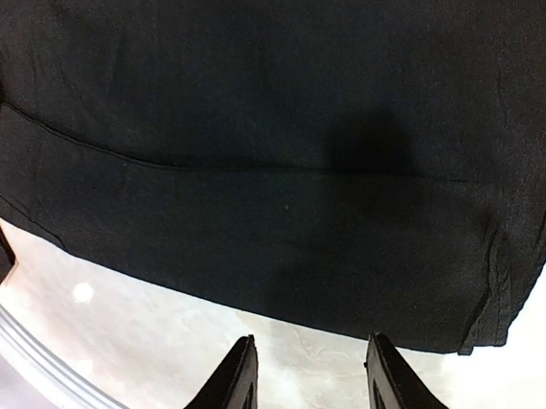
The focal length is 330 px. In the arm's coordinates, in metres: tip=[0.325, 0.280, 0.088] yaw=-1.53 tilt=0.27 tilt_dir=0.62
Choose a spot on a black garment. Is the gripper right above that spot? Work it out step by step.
Black garment: at (330, 143)
Where the gripper would land: (331, 257)
Gap right in the image ≈ 0.000 m
Gap up in the image ≈ 0.057 m
Image right, in the arm's axes = (cos(yaw), sin(yaw)) = (cos(-1.53), sin(-1.53)) = (0.041, -0.999)
Image up, in the arm's axes = (-sin(yaw), cos(yaw)) = (0.999, 0.041)
Move = gap right * image right + gap up * image up = 0.000 * (0.041, -0.999) + 0.057 * (0.999, 0.041) = (0.057, 0.002) m
New position = tip + move = (0.325, 0.280) + (0.057, 0.002) = (0.382, 0.282) m
Distance to move = sqrt(0.057^2 + 0.002^2) = 0.057 m
Lined up (within 0.02 m)? 0.057 >= 0.02, so no
